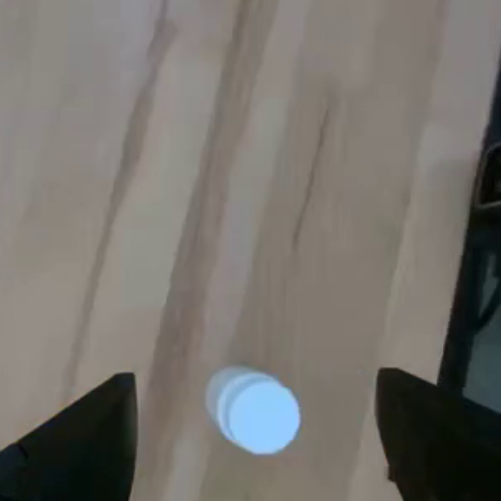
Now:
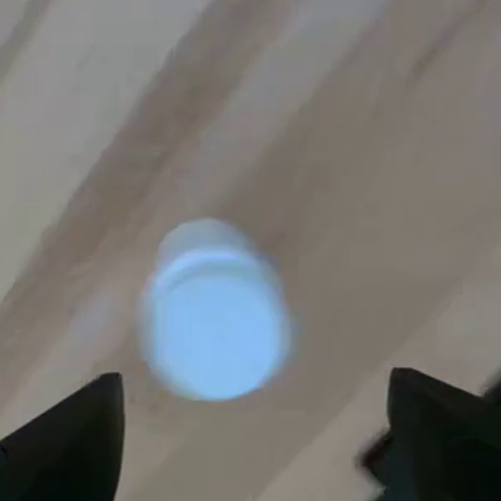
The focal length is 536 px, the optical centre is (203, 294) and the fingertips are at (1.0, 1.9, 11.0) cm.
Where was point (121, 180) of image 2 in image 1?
[167, 369]
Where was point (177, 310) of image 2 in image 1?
[236, 414]
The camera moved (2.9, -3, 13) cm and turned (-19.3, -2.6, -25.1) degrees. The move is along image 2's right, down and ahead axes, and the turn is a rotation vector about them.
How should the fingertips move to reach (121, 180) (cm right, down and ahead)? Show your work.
Same point in image 1: (167, 369)
Lens distortion: small
With the camera's turn undone = (167, 369) rotated by (19.3, 2.6, 25.1) degrees = (201, 175)
Parallax in x = 201 − 121 = 80 px
Pixels from centre = 201 − 203 = -2 px
Depth = (focal length × move right − pixels from centre × move ahead) / parallax = (536 × 2.9 − (-2) × 13) / 80 = (1554.4 − (-26)) / 80 = 1580.4 / 80 = 19.8 cm
Right of the camera = (x − centre x) × depth / focal length = (121 − 203) × 19.8 / 536 = -3.0 cm
Down from the camera = (y − centre y) × depth / focal length = (180 − 294) × 19.8 / 536 = -4.2 cm
From the fingertips = (right, down, depth) − fingertips = (-3.0, -4.2, 19.8) − (1.0, 1.9, 11.0) = (-4.0, -6.1, 8.8) cm
Is that point where the fingertips would close? no
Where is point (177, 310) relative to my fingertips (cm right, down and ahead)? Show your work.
Same point in image 1: (236, 414)
Lens distortion: small
With the camera's turn undone = (236, 414) rotated by (19.3, 2.6, 25.1) degrees = (245, 245)
Parallax in x = 245 − 177 = 68 px
Pixels from centre = 245 − 203 = 42 px
Depth = (focal length × move right − pixels from centre × move ahead) / parallax = (536 × 2.9 − 42 × 13) / 68 = (1554.4 − 546) / 68 = 1008.4 / 68 = 14.8 cm
Right of the camera = (x − centre x) × depth / focal length = (177 − 203) × 14.8 / 536 = -0.7 cm
Down from the camera = (y − centre y) × depth / focal length = (310 − 294) × 14.8 / 536 = 0.4 cm
From the fingertips = (right, down, depth) − fingertips = (-0.7, 0.4, 14.8) − (1.0, 1.9, 11.0) = (-1.7, -1.5, 3.8) cm
Is that point where the fingertips would close? no
